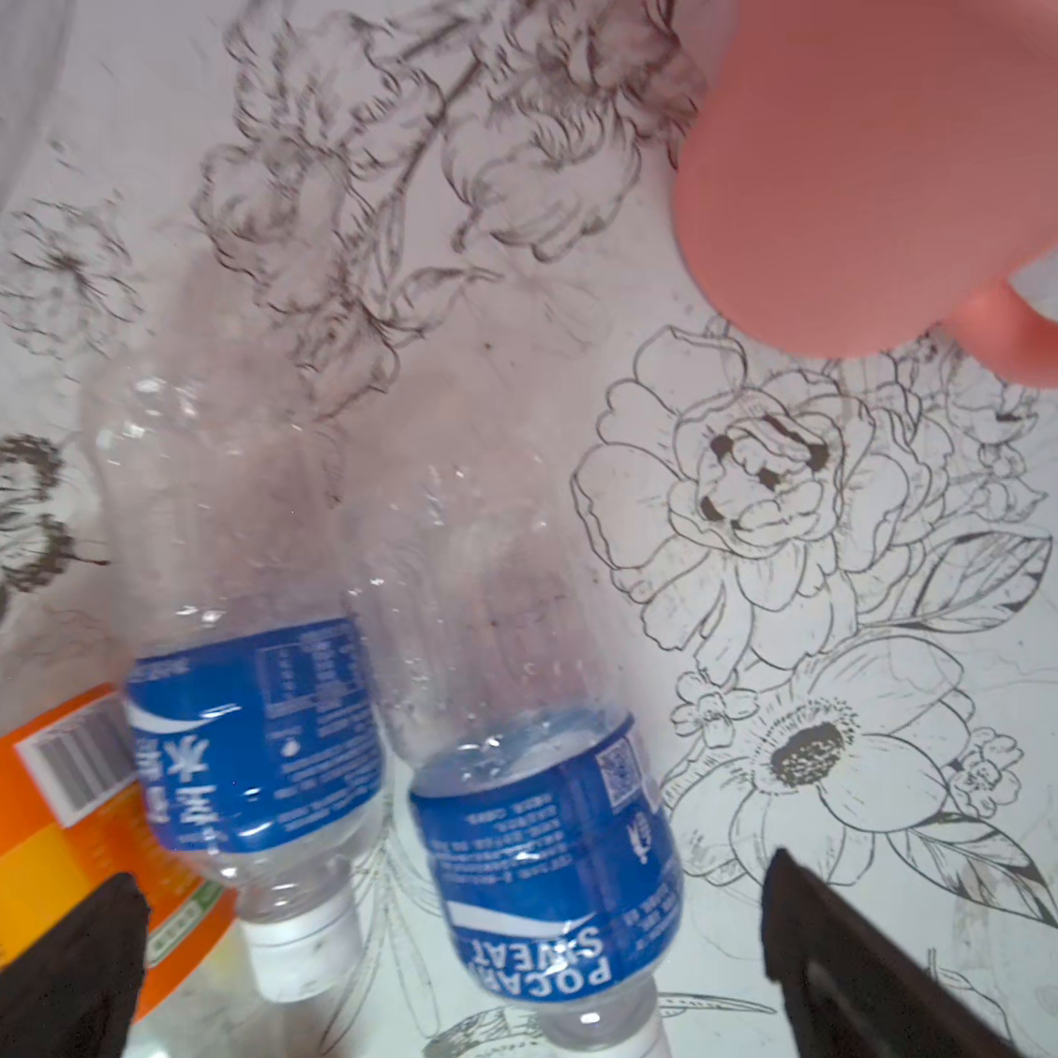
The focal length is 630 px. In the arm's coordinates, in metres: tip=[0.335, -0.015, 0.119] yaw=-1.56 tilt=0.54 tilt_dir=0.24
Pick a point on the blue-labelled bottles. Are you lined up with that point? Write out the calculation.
Blue-labelled bottles: at (546, 856)
Where the gripper would land: (490, 801)
Error right in the image ≈ 0.013 m
Error up in the image ≈ -0.011 m
Image right, in the arm's axes = (cos(yaw), sin(yaw)) = (cos(-1.56), sin(-1.56)) = (0.011, -1.000)
Image up, in the arm's axes = (-sin(yaw), cos(yaw)) = (1.000, 0.011)
Move = error right × image right + error up × image up = 0.013 × (0.011, -1.000) + (-0.011) × (1.000, 0.011) = (-0.011, -0.013) m
New position = tip + move = (0.335, -0.015) + (-0.011, -0.013) = (0.324, -0.028) m
Length of the move = √((-0.011)² + (-0.013)²) = 0.017 m
Lined up (within 0.02 m)? 0.017 < 0.02, so yes
